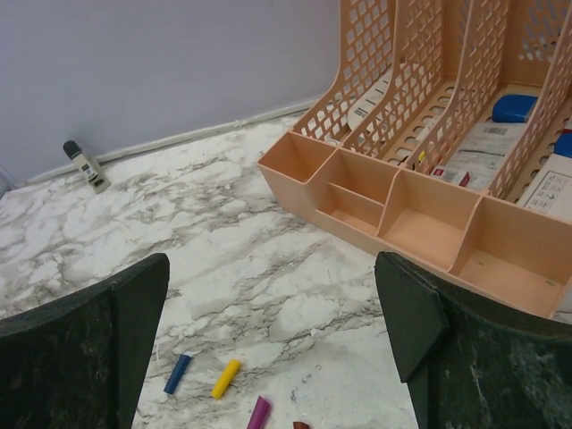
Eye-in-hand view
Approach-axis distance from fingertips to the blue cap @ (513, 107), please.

The blue cap @ (513, 107) is 11.8 inches ahead.

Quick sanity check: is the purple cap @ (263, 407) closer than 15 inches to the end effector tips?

yes

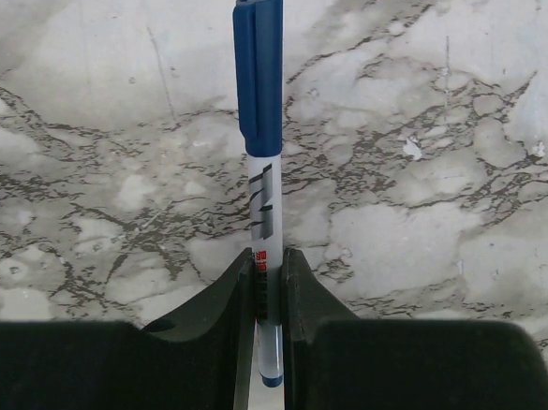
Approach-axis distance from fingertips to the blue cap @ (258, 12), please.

The blue cap @ (258, 12) is 0.6 inches ahead.

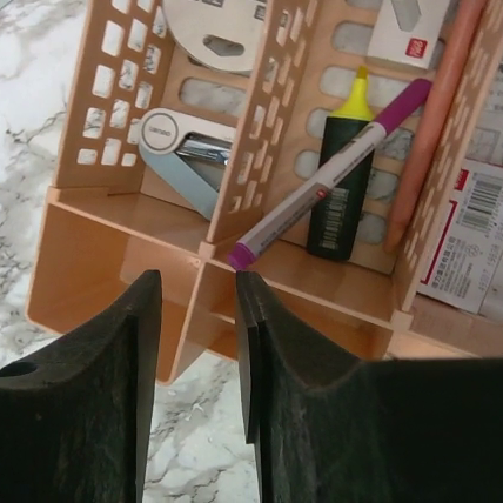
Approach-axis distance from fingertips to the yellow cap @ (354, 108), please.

The yellow cap @ (354, 108) is 4.4 inches ahead.

